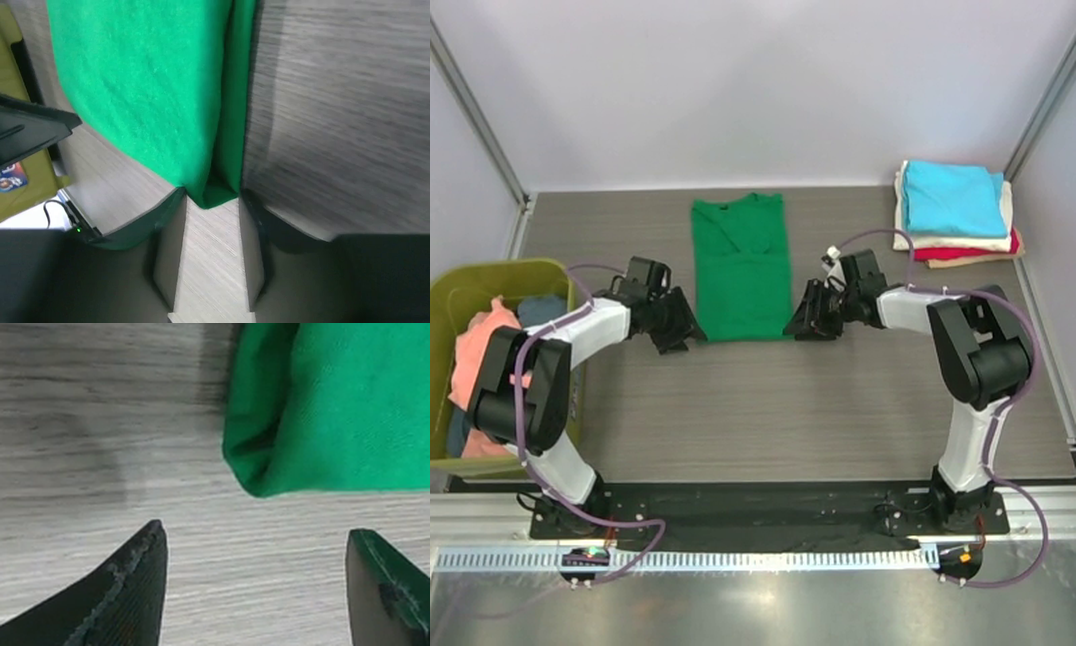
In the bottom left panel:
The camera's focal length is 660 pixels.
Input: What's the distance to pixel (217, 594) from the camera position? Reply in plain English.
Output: Along the camera's viewing axis, pixel (217, 594) is 19.2 centimeters out.
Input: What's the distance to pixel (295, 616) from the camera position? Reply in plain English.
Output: Along the camera's viewing axis, pixel (295, 616) is 21.4 centimeters out.
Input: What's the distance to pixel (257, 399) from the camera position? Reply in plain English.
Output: Along the camera's viewing axis, pixel (257, 399) is 14.9 centimeters out.
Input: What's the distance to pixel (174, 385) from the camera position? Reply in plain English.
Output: Along the camera's viewing axis, pixel (174, 385) is 14.8 centimeters out.
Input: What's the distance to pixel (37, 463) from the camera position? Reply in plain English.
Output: Along the camera's viewing axis, pixel (37, 463) is 14.5 centimeters out.
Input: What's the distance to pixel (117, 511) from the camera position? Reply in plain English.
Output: Along the camera's viewing axis, pixel (117, 511) is 16.1 centimeters out.
